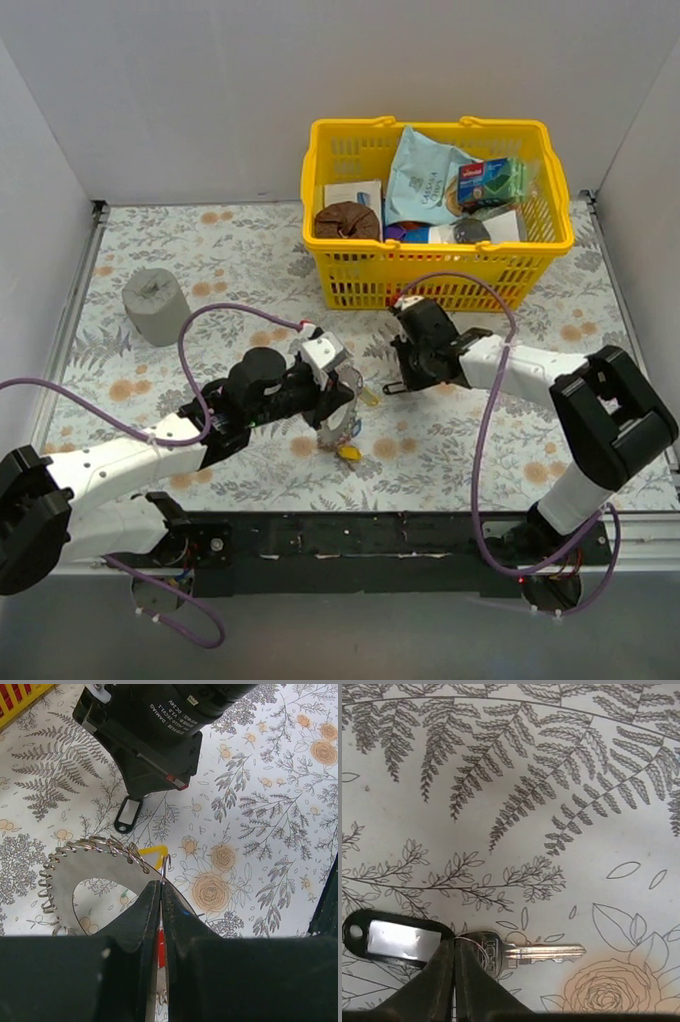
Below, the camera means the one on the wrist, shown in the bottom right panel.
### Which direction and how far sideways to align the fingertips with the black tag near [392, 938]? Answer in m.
0.026 to the left

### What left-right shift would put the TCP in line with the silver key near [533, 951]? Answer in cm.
3.2 to the right

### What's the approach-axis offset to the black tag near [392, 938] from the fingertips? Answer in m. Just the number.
0.005

